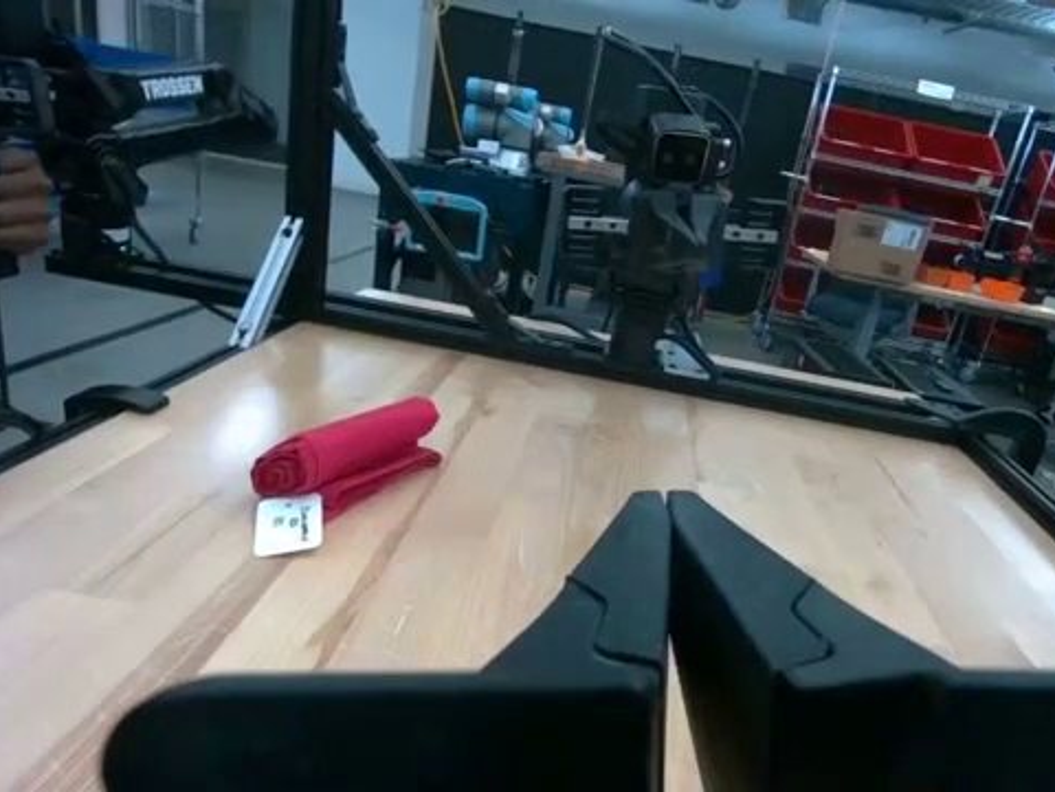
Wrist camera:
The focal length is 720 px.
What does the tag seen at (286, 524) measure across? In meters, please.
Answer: 0.034
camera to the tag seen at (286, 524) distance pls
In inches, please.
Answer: 14.8
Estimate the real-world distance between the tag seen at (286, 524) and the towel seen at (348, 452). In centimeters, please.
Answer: 6.2
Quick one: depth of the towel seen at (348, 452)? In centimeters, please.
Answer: 42.4
